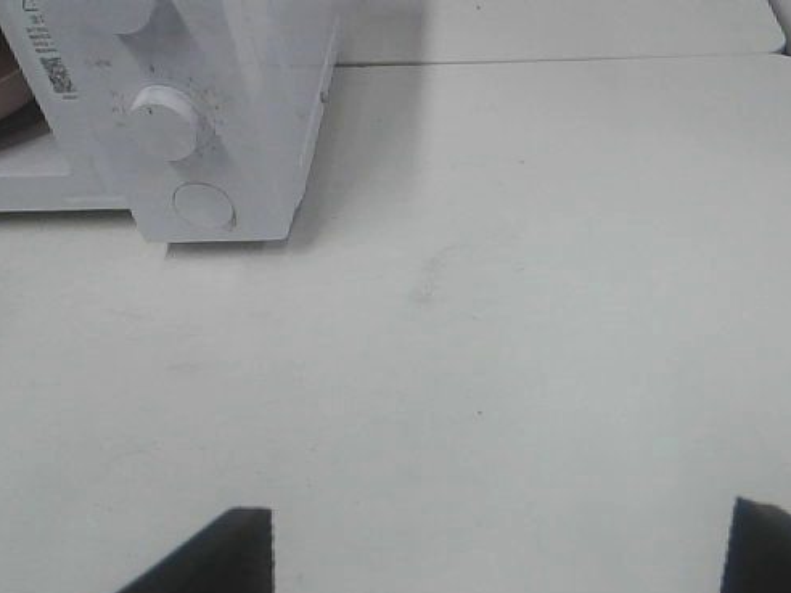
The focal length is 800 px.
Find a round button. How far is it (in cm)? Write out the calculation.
Location: (164, 121)
Opposite edges: (151, 153), (182, 92)
Apparent size = √((182 − 151)² + (153 − 92)²) = 68 px
Physical size ≈ 3.9 cm
Depth = focal length × physical size / apparent size = 800 × 3.9 / 68 = 45.9 cm
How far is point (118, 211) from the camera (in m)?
0.562
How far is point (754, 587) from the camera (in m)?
0.109
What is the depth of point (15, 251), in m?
0.541
